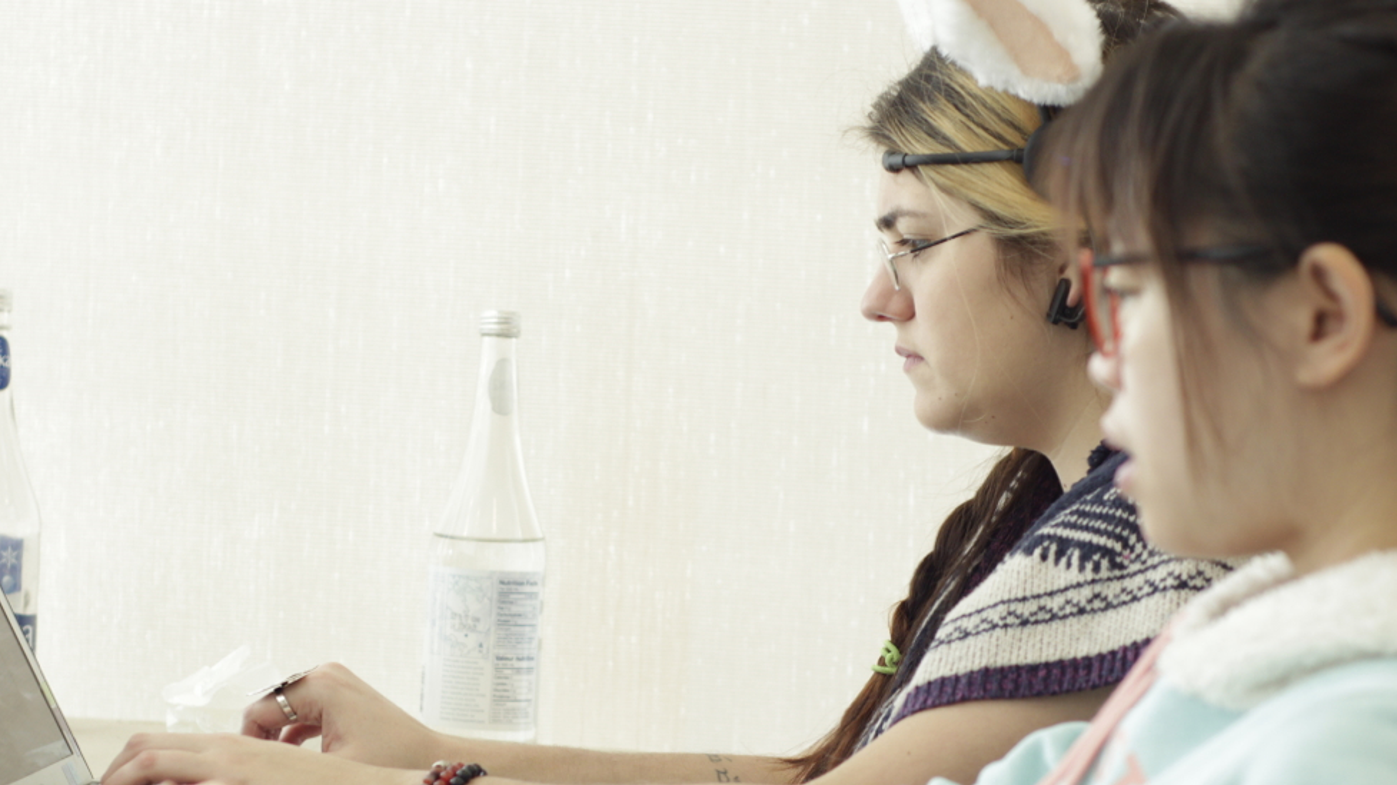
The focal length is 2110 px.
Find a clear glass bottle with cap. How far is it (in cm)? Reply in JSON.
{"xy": [488, 568], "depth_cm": 167.8}
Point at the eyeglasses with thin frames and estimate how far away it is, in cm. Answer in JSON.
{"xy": [1194, 255], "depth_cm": 91.2}
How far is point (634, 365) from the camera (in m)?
1.802
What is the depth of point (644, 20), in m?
1.780
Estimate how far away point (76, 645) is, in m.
1.903
